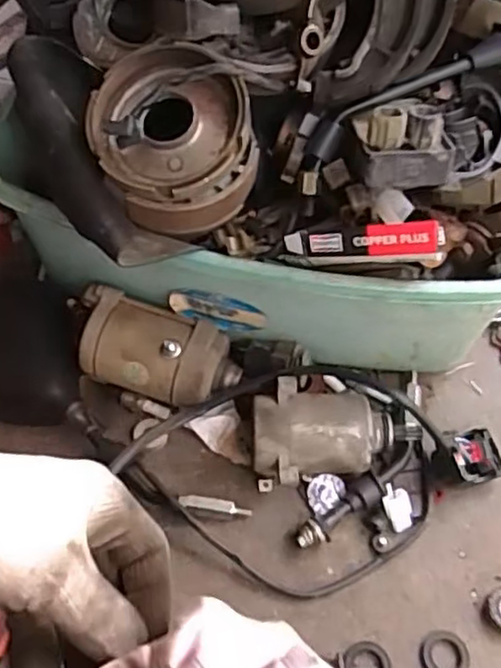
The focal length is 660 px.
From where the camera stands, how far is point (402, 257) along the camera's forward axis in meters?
0.418

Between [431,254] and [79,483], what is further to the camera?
[431,254]

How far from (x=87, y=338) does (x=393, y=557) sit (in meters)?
0.286

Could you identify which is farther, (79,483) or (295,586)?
(295,586)

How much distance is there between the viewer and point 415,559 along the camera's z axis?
1.616 feet

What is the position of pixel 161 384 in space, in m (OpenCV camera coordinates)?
(-0.067, 0.038, 0.508)

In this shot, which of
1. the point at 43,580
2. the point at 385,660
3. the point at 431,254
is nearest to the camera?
the point at 43,580

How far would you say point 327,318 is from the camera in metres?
0.489

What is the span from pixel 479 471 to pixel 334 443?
122mm

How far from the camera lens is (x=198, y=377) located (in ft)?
1.659

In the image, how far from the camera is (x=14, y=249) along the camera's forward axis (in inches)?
25.62

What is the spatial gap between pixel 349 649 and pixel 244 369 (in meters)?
0.212

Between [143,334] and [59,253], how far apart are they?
10.6 centimetres

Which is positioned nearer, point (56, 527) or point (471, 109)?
point (56, 527)

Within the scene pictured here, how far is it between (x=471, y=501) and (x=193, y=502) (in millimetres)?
218

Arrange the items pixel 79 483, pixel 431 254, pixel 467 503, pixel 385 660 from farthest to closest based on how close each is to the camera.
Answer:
pixel 467 503
pixel 385 660
pixel 431 254
pixel 79 483

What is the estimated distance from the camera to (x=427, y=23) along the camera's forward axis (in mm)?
431

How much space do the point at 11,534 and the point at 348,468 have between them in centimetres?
28.1

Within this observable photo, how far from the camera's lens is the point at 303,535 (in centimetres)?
48.3

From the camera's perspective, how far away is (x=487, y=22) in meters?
0.456

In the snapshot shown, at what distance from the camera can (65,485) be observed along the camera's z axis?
0.997 ft

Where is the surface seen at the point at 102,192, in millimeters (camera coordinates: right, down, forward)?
(-95, -91, 425)

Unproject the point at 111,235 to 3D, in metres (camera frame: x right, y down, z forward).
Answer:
(-0.085, -0.060, 0.405)
